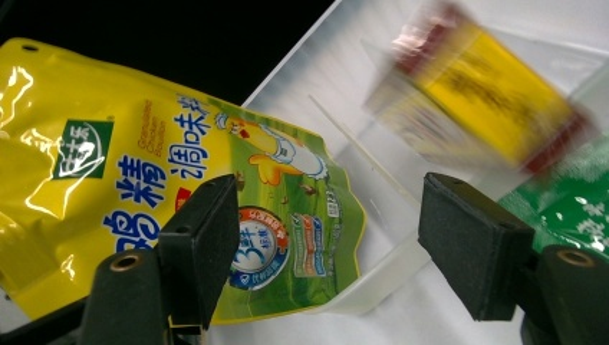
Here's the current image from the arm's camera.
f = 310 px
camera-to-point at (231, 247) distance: 9.3cm
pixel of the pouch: (144, 166)
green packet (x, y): (573, 200)
